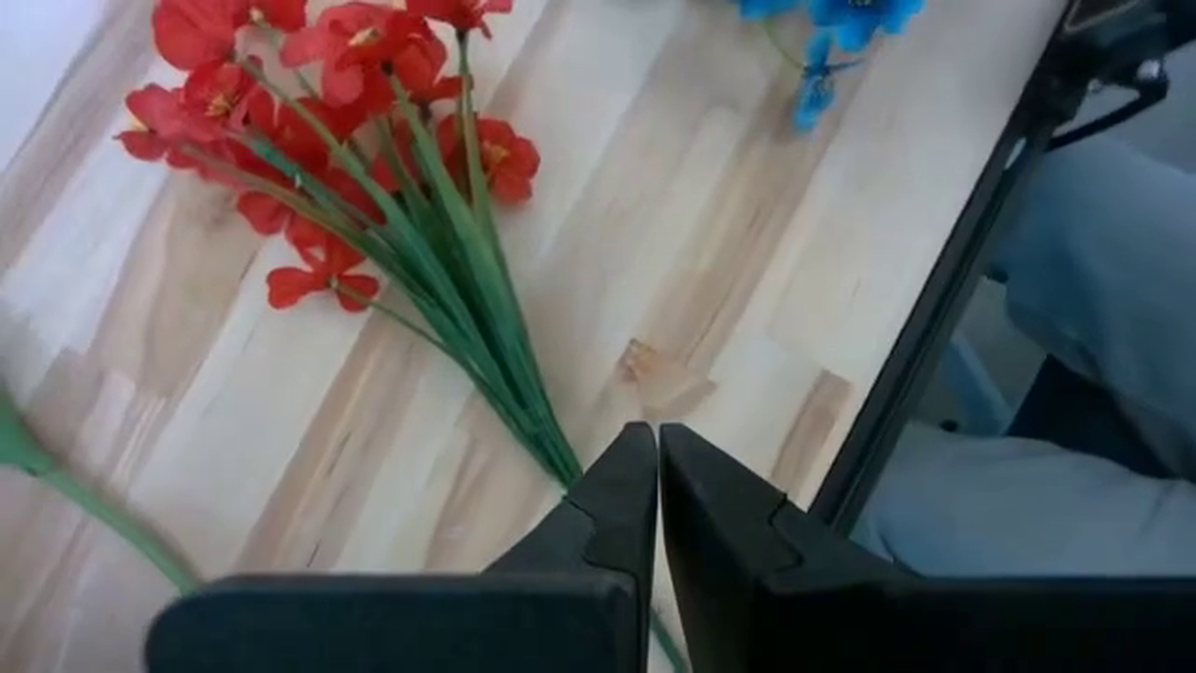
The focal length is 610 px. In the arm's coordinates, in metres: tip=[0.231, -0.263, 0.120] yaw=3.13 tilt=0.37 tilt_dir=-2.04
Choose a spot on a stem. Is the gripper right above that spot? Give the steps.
Stem: at (142, 541)
Going straight down, the gripper lands at: (576, 385)
Gap right in the picture ≈ -0.156 m
Gap up in the picture ≈ -0.054 m
Picture right, in the arm's axes = (cos(yaw), sin(yaw)) = (cos(3.13), sin(3.13)) = (-1.000, 0.012)
Picture up, in the arm's axes = (-sin(yaw), cos(yaw)) = (-0.012, -1.000)
Move = gap right × picture right + gap up × picture up = -0.156 × (-1.000, 0.012) + (-0.054) × (-0.012, -1.000) = (0.157, 0.052) m
New position = tip + move = (0.231, -0.263) + (0.157, 0.052) = (0.388, -0.211) m
Length of the move = √(0.157² + 0.052²) = 0.165 m
Lined up (within 0.02 m)? 0.165 ≥ 0.02, so no
